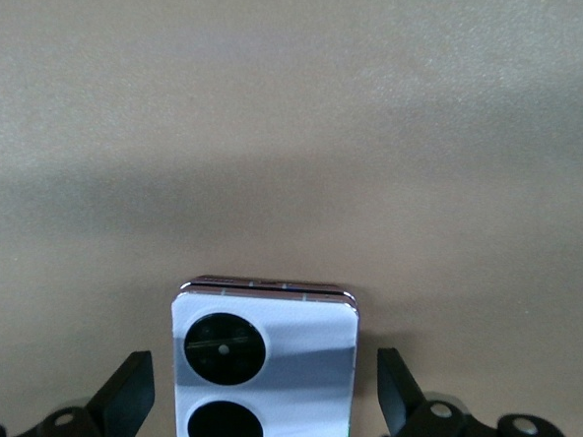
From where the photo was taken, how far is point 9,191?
0.513 ft

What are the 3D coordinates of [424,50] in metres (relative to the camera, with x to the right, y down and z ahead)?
(0.047, -0.059, 0.134)

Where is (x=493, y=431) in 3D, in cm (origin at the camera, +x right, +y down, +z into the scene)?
(5.4, 5.7, 10.2)

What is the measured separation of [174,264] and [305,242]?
0.182 feet

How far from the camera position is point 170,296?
0.531ft

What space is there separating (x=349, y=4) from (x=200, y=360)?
142 mm

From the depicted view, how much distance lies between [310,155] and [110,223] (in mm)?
87

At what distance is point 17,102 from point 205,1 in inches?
3.33

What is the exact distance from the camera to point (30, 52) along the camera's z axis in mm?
143

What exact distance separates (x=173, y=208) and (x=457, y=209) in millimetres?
111

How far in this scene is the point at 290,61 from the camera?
13.8 cm

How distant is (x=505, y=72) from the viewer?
5.27 inches

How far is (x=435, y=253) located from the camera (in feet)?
0.49

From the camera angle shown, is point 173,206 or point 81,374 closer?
point 173,206

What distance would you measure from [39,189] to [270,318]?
0.356 feet

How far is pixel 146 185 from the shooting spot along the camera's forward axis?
0.15 meters

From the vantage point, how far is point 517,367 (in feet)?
0.52

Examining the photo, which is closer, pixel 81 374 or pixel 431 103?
pixel 431 103

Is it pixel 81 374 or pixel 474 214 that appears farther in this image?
pixel 81 374

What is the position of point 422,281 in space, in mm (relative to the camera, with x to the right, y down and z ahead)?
(53, 26, 153)

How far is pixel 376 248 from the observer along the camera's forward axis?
151 mm
